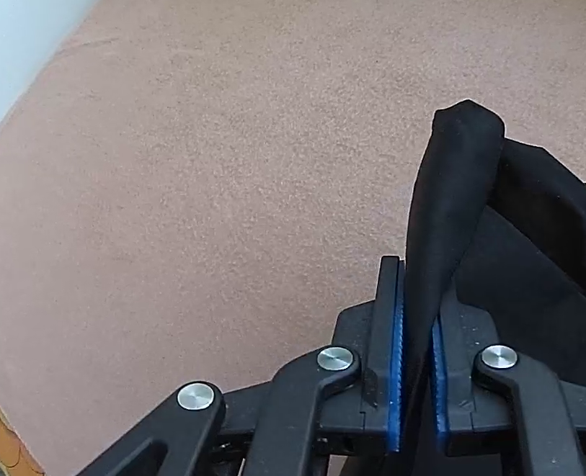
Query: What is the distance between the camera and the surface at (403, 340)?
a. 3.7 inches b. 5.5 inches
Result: a
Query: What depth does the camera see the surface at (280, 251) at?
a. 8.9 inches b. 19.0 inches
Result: a
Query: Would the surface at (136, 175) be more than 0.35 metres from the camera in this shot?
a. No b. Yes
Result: a
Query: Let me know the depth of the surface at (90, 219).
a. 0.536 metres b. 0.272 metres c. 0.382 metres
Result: b
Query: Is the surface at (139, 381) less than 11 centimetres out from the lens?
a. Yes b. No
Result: b
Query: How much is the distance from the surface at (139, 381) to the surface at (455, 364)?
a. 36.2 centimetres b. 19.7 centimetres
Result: b
